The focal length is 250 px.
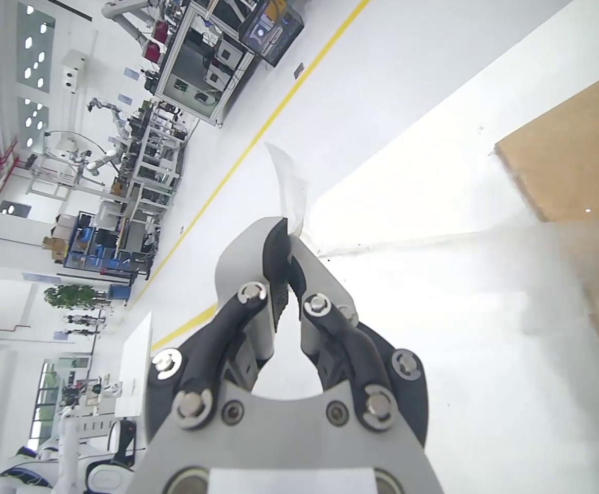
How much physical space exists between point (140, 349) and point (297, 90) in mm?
2211

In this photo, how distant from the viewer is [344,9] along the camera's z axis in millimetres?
1674

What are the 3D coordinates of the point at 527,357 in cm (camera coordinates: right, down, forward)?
(25.8, 12.6, 27.4)

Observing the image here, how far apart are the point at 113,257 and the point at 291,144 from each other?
16.595 feet

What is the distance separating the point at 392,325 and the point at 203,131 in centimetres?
433.4

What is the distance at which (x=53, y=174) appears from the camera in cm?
425.3

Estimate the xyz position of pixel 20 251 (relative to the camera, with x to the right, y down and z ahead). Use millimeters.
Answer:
(-5770, 119, 4451)

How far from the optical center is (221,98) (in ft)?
9.527

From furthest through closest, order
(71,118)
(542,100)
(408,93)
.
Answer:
(71,118), (408,93), (542,100)

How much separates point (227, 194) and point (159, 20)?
248.4 centimetres

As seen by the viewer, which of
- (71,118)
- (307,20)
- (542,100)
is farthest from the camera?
(71,118)

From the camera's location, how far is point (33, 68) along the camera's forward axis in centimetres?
424.4

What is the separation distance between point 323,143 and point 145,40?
2.818 metres

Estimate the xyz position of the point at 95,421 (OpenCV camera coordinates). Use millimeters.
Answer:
(-2967, 2558, 3280)

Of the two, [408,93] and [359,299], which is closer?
[359,299]

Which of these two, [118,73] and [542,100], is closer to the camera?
[542,100]

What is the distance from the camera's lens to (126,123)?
462.8cm

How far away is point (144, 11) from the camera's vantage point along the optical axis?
2.597m

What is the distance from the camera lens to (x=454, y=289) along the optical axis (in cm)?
34.4

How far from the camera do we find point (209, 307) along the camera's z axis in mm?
2318

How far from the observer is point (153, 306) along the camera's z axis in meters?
3.944

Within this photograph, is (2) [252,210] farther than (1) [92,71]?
No

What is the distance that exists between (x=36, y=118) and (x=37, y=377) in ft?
18.464
